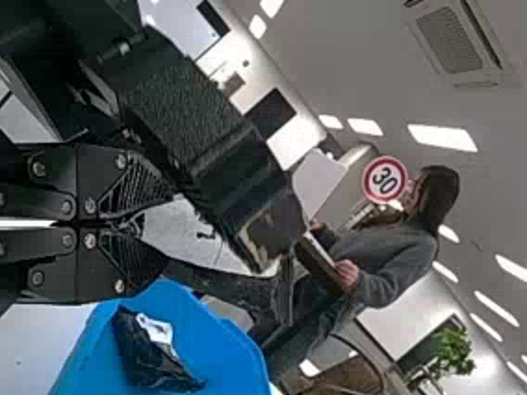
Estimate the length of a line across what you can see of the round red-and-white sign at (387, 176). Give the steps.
Real size: about 45.7 cm
Endpoints: (367, 197), (400, 164)
Size in the image = sqrt((400 - 367)^2 + (197 - 164)^2) = 47 px
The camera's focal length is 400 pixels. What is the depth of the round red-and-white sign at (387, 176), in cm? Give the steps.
Distance = focal length * real size / size in the image = 400 * 45.7 / 47 = 388.9 cm
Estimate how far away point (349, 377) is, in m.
2.032
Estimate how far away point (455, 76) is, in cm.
344.2
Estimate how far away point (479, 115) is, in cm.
357.9
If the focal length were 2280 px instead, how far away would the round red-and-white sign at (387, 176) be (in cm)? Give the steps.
Distance = focal length * real size / size in the image = 2280 * 45.7 / 47 = 2216.9 cm
